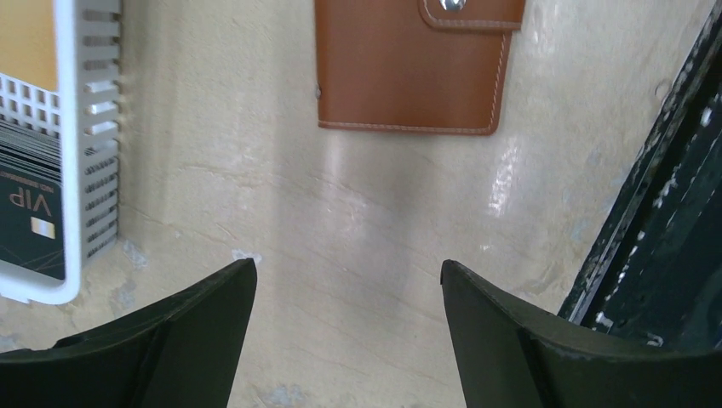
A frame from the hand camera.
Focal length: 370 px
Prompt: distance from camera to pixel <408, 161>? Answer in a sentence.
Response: From the viewpoint of this photo, pixel <408, 161> is 17.8 centimetres away.

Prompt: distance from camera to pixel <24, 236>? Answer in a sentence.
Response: From the viewpoint of this photo, pixel <24, 236> is 17.3 centimetres away.

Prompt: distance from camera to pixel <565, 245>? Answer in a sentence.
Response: From the viewpoint of this photo, pixel <565, 245> is 18.7 centimetres away.

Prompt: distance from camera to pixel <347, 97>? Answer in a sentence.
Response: From the viewpoint of this photo, pixel <347, 97> is 15.7 centimetres away.

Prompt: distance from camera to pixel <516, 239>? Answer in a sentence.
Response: From the viewpoint of this photo, pixel <516, 239> is 18.9 centimetres away.

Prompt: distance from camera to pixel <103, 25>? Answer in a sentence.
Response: From the viewpoint of this photo, pixel <103, 25> is 15.0 centimetres away.

